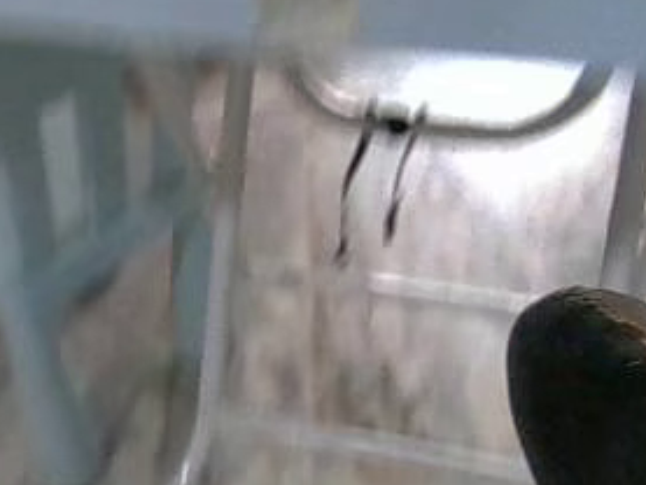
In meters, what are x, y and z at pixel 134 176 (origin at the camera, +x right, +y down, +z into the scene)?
(-0.193, -0.067, 0.957)

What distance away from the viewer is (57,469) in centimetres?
98.0

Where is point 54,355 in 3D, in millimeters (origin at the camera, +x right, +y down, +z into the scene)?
(-265, 113, 912)

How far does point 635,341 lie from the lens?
0.087 meters

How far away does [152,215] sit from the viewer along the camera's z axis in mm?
953

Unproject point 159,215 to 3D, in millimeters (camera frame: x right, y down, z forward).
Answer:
(-168, -27, 963)

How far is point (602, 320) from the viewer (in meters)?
0.094

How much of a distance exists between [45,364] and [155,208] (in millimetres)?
192

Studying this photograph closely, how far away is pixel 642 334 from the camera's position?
88 millimetres

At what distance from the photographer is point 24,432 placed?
1050 millimetres

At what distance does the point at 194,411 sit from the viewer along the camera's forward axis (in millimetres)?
1086

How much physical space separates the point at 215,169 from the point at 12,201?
0.671 ft

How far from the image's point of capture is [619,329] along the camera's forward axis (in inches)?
3.58

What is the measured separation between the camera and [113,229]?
912mm
